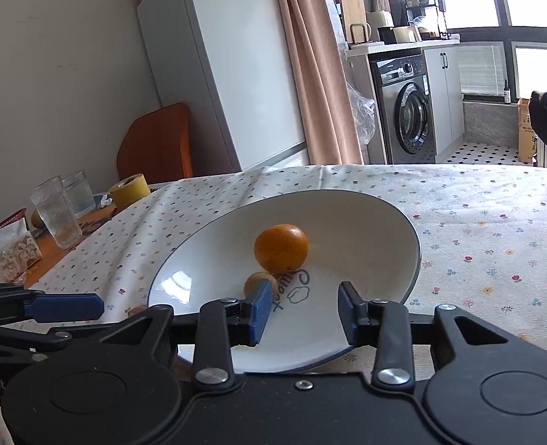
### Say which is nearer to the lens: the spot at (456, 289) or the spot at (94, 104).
The spot at (456, 289)

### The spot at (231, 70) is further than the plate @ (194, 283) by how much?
~0.697 meters

